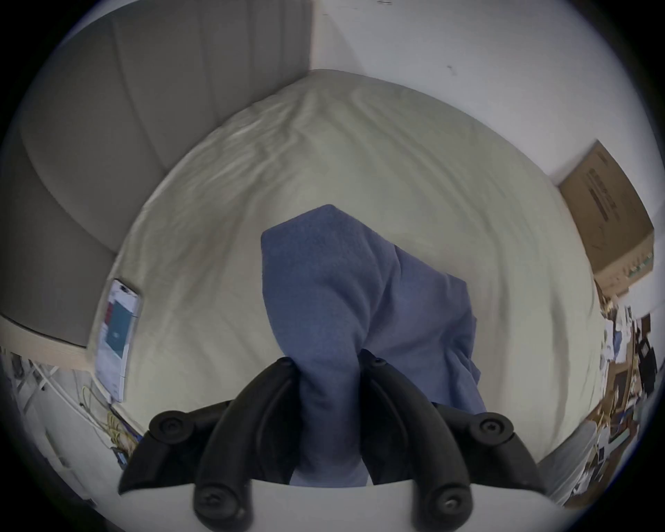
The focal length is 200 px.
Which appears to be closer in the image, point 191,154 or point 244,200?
point 244,200

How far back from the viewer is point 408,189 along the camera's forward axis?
26.5 cm

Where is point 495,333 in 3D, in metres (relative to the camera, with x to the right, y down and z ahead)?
(0.213, 0.088, 0.191)

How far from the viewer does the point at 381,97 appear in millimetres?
442

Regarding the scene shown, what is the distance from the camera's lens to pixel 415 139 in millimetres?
339

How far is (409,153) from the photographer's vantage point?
30.9 centimetres

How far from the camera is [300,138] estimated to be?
290 millimetres

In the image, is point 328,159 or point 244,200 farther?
point 328,159

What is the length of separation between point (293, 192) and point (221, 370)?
219 millimetres

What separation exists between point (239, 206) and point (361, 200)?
0.157 m

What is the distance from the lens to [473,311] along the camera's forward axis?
20.1 cm

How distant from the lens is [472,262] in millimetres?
229

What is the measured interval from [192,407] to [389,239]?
0.286 meters

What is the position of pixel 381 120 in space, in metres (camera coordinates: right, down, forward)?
(0.110, -0.330, 0.356)

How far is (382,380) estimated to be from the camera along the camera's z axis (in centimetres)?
7.4

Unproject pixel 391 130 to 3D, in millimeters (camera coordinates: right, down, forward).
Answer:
(124, -286, 338)

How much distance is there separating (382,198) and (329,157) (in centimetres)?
10.9

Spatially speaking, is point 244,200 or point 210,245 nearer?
point 210,245

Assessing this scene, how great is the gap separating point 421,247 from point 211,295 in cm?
24.5

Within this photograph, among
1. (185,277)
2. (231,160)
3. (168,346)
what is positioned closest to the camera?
(168,346)

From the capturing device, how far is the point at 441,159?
0.321 m

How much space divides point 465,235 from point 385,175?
0.151m

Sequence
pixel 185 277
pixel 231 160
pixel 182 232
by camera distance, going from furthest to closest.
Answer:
pixel 231 160, pixel 182 232, pixel 185 277
